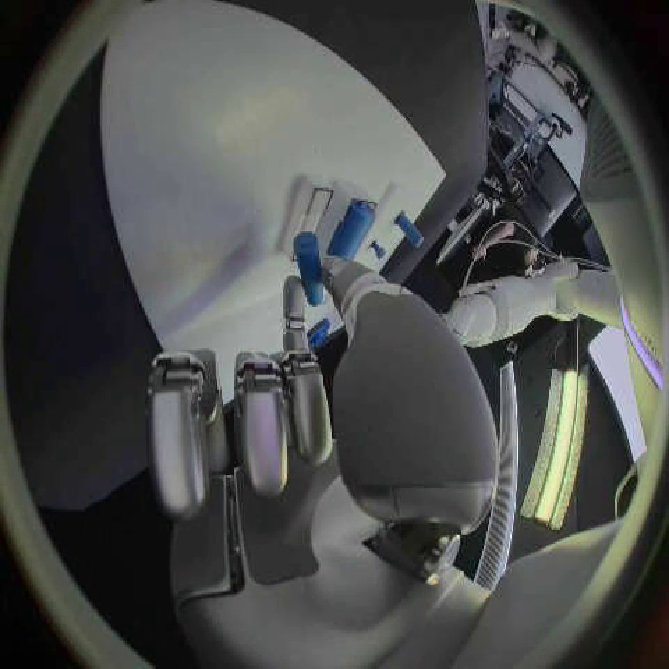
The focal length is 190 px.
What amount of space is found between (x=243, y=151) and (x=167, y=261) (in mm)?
65

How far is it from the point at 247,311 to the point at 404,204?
0.23 m

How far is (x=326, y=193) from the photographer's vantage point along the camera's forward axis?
0.377 ft

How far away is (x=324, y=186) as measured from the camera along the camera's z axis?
111 millimetres

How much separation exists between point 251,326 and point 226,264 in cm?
8.3

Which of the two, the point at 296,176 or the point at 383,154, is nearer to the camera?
the point at 296,176

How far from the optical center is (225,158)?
6.9cm

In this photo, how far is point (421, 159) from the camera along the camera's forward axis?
16.9 cm

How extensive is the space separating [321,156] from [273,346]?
210 millimetres

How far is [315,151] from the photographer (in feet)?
0.32

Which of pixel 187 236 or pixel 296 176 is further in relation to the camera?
pixel 296 176

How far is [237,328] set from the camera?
0.580 feet

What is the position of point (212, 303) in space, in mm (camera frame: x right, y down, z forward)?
(-92, -20, 131)

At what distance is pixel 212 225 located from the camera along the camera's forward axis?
0.295ft

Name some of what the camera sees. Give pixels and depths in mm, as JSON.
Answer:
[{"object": "cylinder", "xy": [353, 227], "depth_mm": 141}]

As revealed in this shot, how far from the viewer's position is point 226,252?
0.11 m

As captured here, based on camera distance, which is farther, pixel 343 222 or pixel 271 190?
pixel 343 222

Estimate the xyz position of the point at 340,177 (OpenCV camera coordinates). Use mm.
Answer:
(9, -98, 128)
